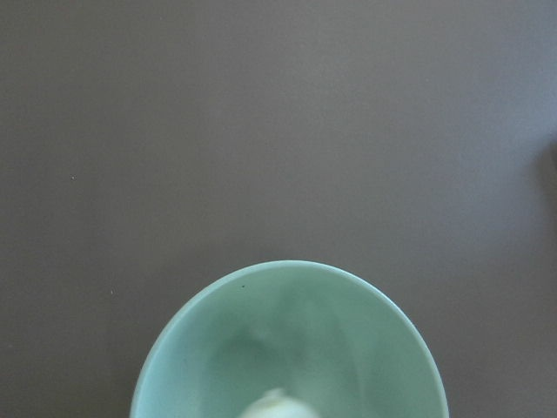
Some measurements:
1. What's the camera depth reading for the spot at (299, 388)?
The depth is 217 mm.
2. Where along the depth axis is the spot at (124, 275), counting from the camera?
It's 234 mm away.
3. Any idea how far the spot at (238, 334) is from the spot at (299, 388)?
The distance is about 45 mm.
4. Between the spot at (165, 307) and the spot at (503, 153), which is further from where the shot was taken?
The spot at (503, 153) lies farther out.
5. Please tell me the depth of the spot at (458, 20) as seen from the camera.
I'd estimate 313 mm.
